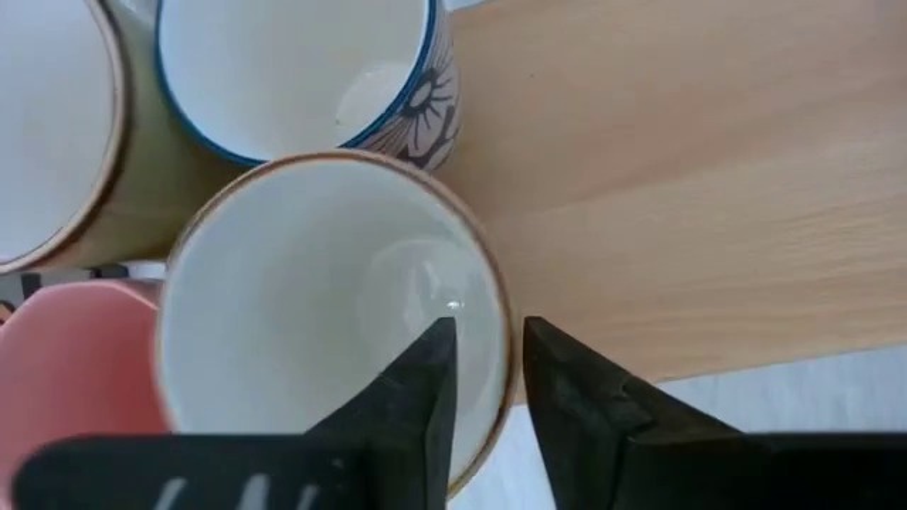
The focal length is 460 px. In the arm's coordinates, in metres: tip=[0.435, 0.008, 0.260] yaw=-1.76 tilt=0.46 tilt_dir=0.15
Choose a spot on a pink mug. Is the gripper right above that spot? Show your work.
Pink mug: at (78, 376)
Spot straight below the gripper: (499, 339)
Offset right in the picture ≈ -0.156 m
Offset up in the picture ≈ -0.018 m
Picture right, in the arm's axes = (cos(yaw), sin(yaw)) = (cos(-1.76), sin(-1.76)) = (-0.188, -0.982)
Picture up, in the arm's axes = (-sin(yaw), cos(yaw)) = (0.982, -0.188)
Move = offset right × picture right + offset up × picture up = -0.156 × (-0.188, -0.982) + (-0.018) × (0.982, -0.188) = (0.012, 0.157) m
Target = tip + move = (0.435, 0.008) + (0.012, 0.157) = (0.447, 0.165) m
Distance to move = √(0.012² + 0.157²) = 0.157 m
Lined up (within 0.02 m)? 0.157 ≥ 0.02, so no
